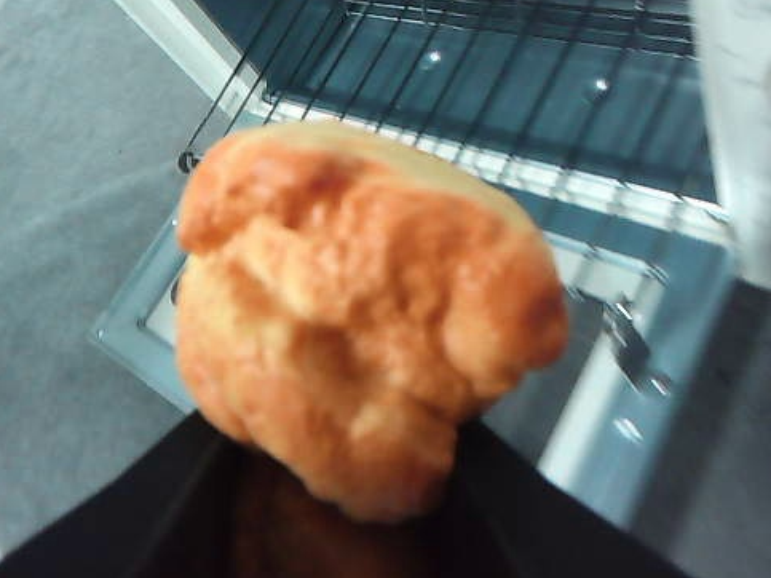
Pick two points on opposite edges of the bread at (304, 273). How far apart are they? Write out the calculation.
True size ~ 4.5 cm
Edges: (185, 190), (490, 402)
Size in pixels = sqrt((490 - 185)**2 + (402 - 190)**2) = 371 px
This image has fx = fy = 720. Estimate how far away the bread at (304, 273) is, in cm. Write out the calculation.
Depth = focal length * true size / size in pixels = 720 * 4.5 / 371 = 8.7 cm
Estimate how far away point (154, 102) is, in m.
0.569
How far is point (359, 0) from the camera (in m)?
0.458
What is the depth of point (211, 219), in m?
0.088
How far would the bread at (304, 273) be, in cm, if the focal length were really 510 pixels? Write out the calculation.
Depth = focal length * true size / size in pixels = 510 * 4.5 / 371 = 6.2 cm
